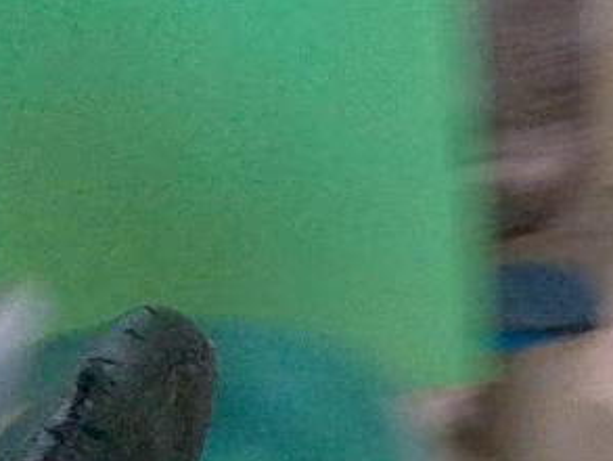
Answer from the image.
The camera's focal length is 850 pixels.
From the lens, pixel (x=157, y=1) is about 34.7 cm away.
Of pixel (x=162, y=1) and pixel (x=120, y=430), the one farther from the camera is pixel (x=162, y=1).
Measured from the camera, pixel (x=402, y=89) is 34.2 cm away.
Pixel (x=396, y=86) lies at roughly 34.2 cm from the camera.
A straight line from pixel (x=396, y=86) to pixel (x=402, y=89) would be 0.3 cm long.
